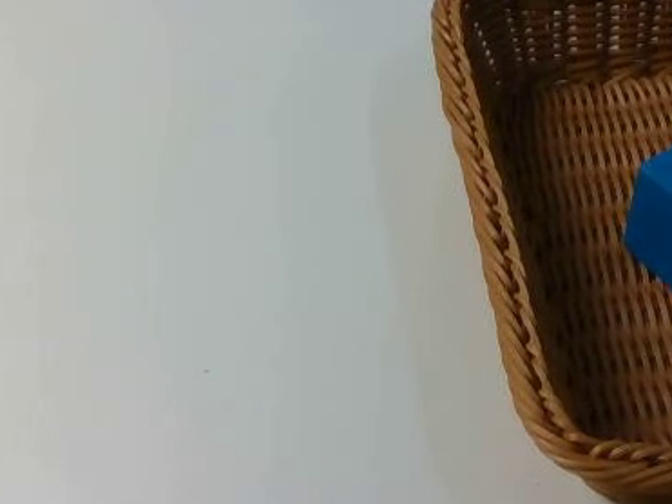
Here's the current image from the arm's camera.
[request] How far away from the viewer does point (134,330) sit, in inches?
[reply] 20.2 in.
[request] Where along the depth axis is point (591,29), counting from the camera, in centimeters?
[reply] 58.4 cm.
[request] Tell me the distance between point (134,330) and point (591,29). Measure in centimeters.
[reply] 28.1 cm.
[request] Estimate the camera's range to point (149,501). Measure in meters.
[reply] 0.453 m.
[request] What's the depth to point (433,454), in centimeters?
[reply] 45.8 cm.
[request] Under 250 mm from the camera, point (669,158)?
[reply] Nope.
